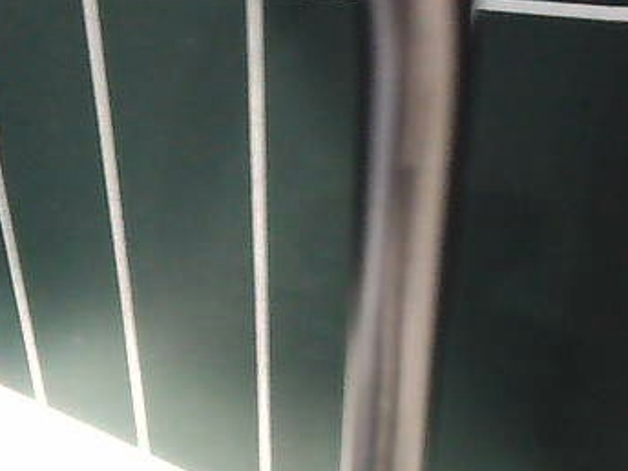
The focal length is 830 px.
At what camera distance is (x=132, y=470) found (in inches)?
16.62

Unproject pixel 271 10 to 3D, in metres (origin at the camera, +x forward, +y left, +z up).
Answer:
(0.286, 0.015, 0.075)

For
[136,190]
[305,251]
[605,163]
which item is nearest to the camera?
[605,163]

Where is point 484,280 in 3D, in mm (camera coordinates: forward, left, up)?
(282, -57, -15)

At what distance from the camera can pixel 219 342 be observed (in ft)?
1.18

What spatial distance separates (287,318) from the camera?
33.4 centimetres

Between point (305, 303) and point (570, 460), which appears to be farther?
point (305, 303)

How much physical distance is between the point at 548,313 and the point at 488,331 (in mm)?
23

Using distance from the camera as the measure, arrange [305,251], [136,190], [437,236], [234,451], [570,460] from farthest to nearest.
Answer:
[234,451] > [136,190] > [305,251] > [570,460] > [437,236]

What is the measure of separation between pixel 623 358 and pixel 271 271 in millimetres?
132

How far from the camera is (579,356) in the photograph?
27.5cm

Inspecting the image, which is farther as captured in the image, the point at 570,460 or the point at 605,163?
the point at 570,460

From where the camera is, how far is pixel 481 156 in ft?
0.88

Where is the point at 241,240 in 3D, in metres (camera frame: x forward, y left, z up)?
(0.331, 0.029, -0.002)

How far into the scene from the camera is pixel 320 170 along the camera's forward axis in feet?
0.98

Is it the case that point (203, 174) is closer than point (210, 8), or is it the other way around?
point (210, 8)

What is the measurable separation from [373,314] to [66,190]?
0.22 m

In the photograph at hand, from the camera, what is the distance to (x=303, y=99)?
29.3 centimetres

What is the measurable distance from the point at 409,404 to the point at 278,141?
5.06 inches

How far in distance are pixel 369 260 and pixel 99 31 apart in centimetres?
18.7

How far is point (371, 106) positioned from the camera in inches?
7.04

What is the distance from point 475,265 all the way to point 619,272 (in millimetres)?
45

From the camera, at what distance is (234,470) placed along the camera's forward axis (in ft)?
1.27
